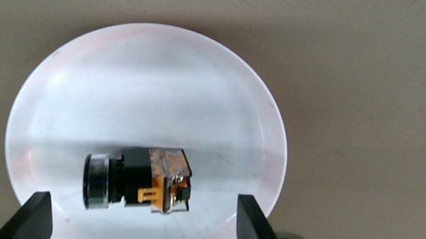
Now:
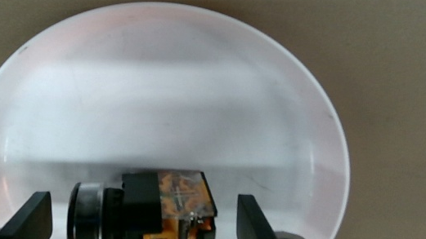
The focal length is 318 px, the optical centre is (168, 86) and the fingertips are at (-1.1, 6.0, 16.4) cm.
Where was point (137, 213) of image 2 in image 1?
[134, 174]
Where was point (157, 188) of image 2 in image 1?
[148, 158]
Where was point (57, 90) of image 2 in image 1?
[75, 85]
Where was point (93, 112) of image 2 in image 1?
[101, 103]
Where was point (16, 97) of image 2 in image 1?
[43, 90]
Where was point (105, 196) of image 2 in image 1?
[110, 163]
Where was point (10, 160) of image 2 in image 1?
[35, 138]
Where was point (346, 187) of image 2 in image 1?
[285, 158]
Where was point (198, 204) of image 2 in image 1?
[178, 168]
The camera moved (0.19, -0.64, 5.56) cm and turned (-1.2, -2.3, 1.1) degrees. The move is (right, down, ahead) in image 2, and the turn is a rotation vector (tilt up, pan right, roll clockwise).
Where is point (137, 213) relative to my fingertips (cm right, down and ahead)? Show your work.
In image 1: (134, 174)
Lens distortion: small
Corrected for the turn = (134, 174) rotated by (1.2, 2.3, -1.1) degrees = (149, 167)
Parallax in y = 167 - 213 = -46 px
Pixels from centre = 167 - 86 = 81 px
Depth = (focal length * move down - pixels from centre * move ahead) / parallax = (318 * (-0.64) - 81 * 5.56) / (-46) = (-203.52 - 450.36) / (-46) = -653.88 / (-46) = 14.2 cm
Right of the camera = (x - centre x) * depth / focal length = (137 - 168) * 14.2 / 318 = -1.4 cm
Down from the camera = (y - centre y) * depth / focal length = (213 - 86) * 14.2 / 318 = 5.7 cm
From the fingertips = (right, down, depth) - fingertips = (-1.4, 5.7, 14.2) - (-1.1, 6.0, 16.4) = (-0.3, -0.3, -2.2) cm
Would closing now pinch that exact spot? yes
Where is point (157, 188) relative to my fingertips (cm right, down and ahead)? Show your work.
In image 1: (148, 158)
Lens distortion: small
Corrected for the turn = (148, 158) rotated by (1.2, 2.3, -1.1) degrees = (162, 151)
Parallax in y = 151 - 188 = -37 px
Pixels from centre = 151 - 86 = 65 px
Depth = (focal length * move down - pixels from centre * move ahead) / parallax = (318 * (-0.64) - 65 * 5.56) / (-37) = (-203.52 - 361.4) / (-37) = -564.92 / (-37) = 15.3 cm
Right of the camera = (x - centre x) * depth / focal length = (157 - 168) * 15.3 / 318 = -0.5 cm
Down from the camera = (y - centre y) * depth / focal length = (188 - 86) * 15.3 / 318 = 4.9 cm
From the fingertips = (right, down, depth) - fingertips = (-0.5, 4.9, 15.3) - (-1.1, 6.0, 16.4) = (0.6, -1.1, -1.1) cm
Would closing now pinch that exact spot? maybe
